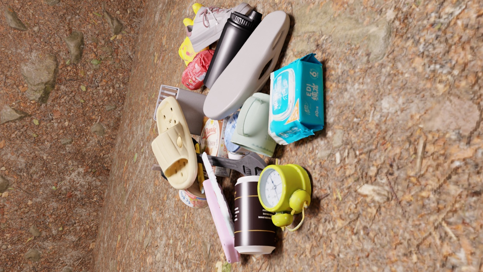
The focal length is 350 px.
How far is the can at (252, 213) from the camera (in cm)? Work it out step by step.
Edges: (253, 175), (255, 254)
Physical size across the line of sight ≈ 14.1 cm
Size in the image = √((255 - 253)² + (254 - 175)²) = 79 px
Distance from the camera = focal length · physical size / size in the image = 350 · 14.1 / 79 = 62.5 cm
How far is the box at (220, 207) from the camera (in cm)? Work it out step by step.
Edges: (201, 153), (237, 261)
Physical size across the line of sight ≈ 23.4 cm
Size in the image = √((237 - 201)² + (261 - 153)²) = 114 px
Distance from the camera = focal length · physical size / size in the image = 350 · 23.4 / 114 = 71.8 cm
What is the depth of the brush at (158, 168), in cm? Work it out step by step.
Edges: (152, 165), (201, 165)
Physical size across the line of sight ≈ 13.2 cm
Size in the image = 201 - 152 = 49 px
Distance from the camera = focal length · physical size / size in the image = 350 · 13.2 / 49 = 94.3 cm
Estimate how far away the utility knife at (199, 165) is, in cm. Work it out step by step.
Edges: (197, 142), (202, 193)
Physical size across the line of sight ≈ 12.8 cm
Size in the image = √((202 - 197)² + (193 - 142)²) = 51 px
Distance from the camera = focal length · physical size / size in the image = 350 · 12.8 / 51 = 87.8 cm
